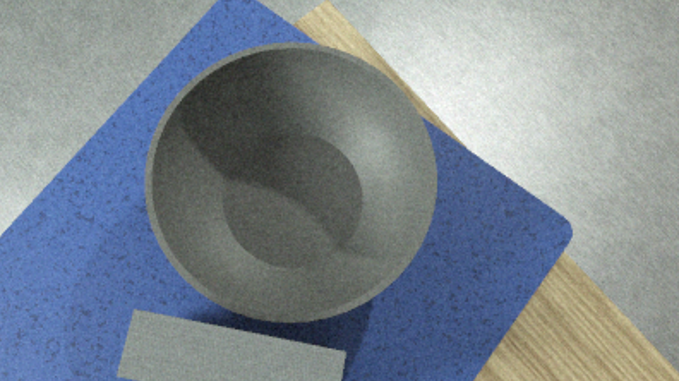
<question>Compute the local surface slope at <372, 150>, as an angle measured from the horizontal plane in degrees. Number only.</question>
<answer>39</answer>
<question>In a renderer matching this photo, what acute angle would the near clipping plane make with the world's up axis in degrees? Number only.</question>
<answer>74</answer>
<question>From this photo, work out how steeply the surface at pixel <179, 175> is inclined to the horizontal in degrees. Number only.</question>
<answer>55</answer>
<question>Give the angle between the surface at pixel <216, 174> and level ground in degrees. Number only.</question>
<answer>33</answer>
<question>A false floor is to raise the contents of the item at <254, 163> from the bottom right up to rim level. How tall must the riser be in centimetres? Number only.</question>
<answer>5.1</answer>
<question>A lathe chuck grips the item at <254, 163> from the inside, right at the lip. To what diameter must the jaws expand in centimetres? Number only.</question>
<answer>15.6</answer>
